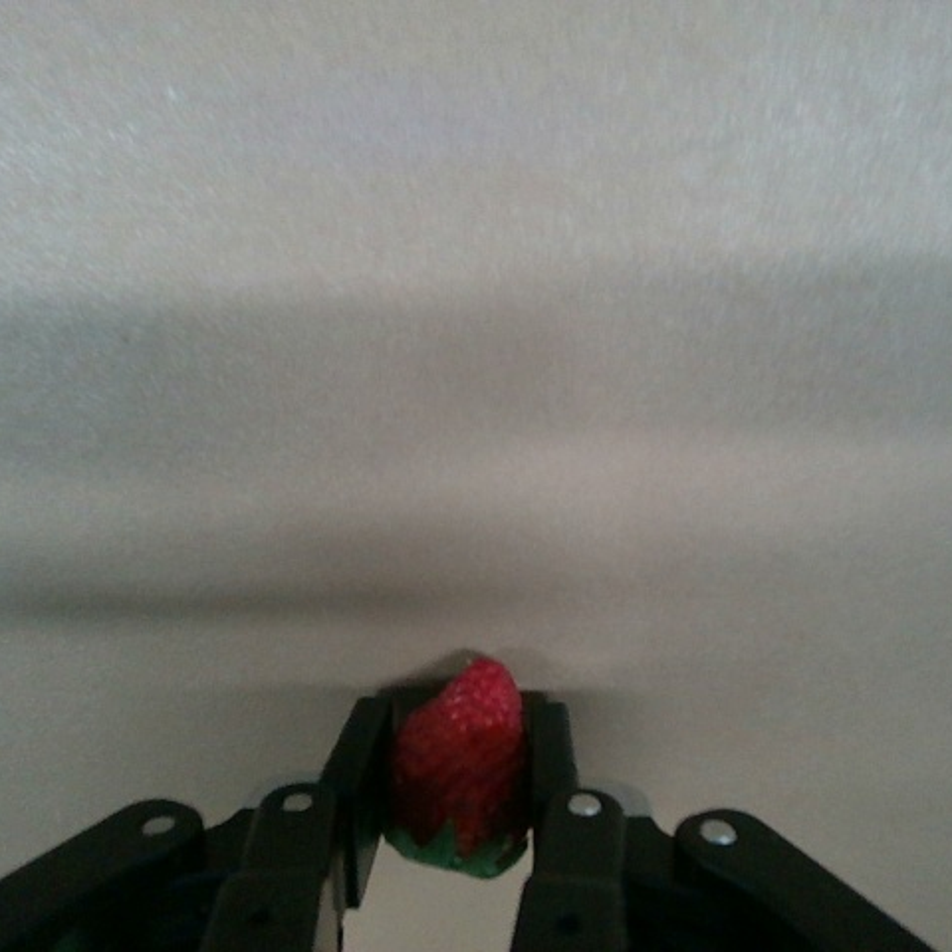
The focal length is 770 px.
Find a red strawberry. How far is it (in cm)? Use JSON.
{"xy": [459, 752], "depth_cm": 13.7}
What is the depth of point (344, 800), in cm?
12.3
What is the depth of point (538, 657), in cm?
15.5
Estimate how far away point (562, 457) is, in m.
0.143
